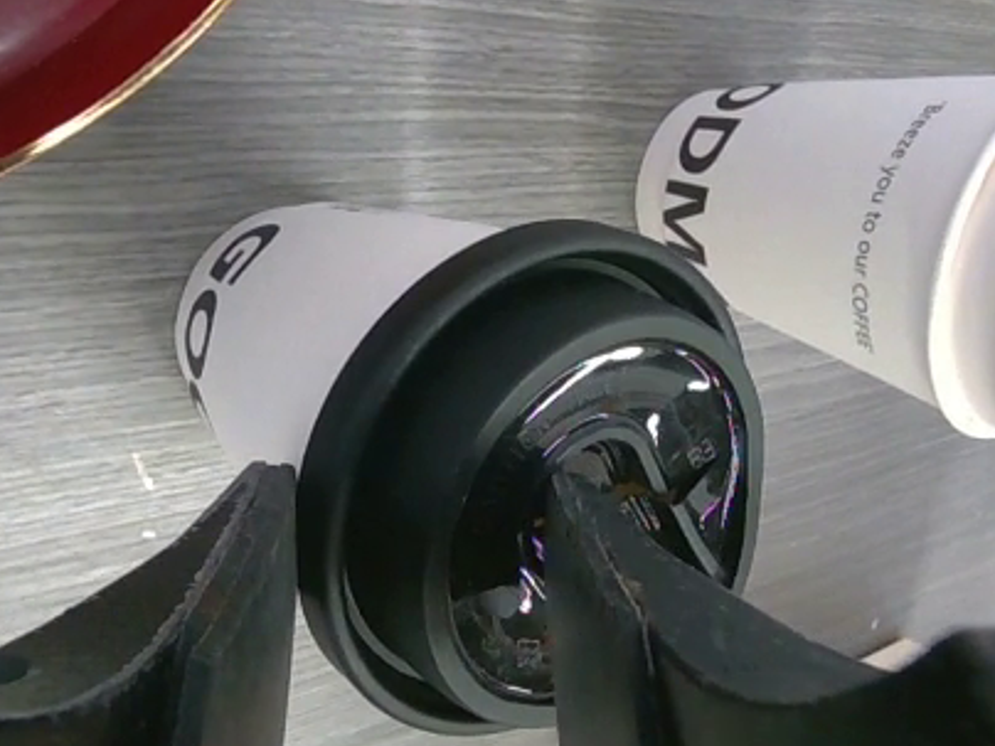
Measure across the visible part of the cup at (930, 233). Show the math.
Real span ≈ 7.5 cm
Opposite edges: (930, 80), (930, 402)
Span in pixels = 402 - 80 = 322 px
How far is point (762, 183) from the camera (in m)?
0.249
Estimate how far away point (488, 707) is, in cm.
14.0
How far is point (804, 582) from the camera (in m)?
0.411
